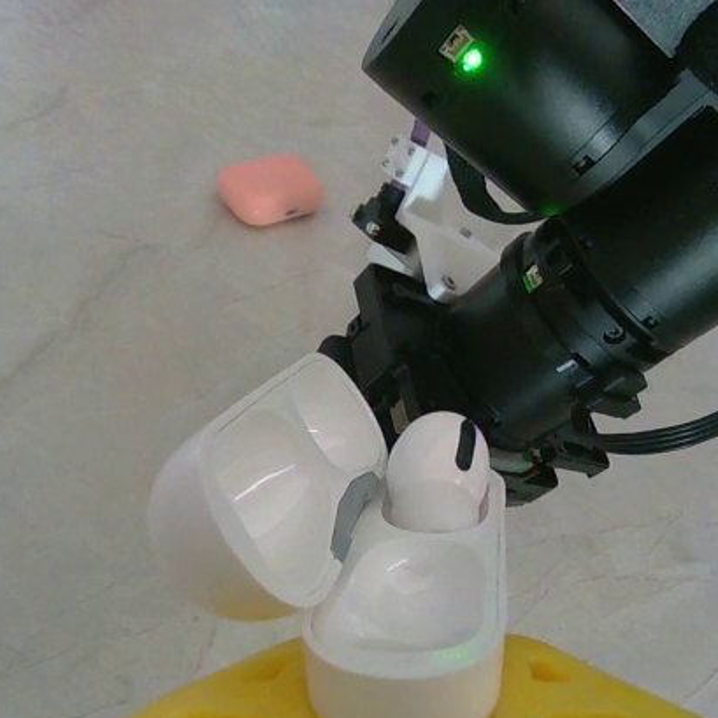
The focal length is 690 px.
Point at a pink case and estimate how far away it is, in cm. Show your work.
Position in the image: (267, 188)
Edges: (222, 202), (317, 178)
Size in the image = sqrt((317 - 222)^2 + (202 - 178)^2) = 98 px
True size ≈ 6.0 cm
Distance = focal length * true size / size in the image = 690 * 6.0 / 98 = 42.2 cm
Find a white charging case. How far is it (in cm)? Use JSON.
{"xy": [404, 683], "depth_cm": 6.4}
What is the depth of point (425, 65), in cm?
14.6
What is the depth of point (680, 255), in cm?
17.1
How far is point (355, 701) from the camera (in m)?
0.066
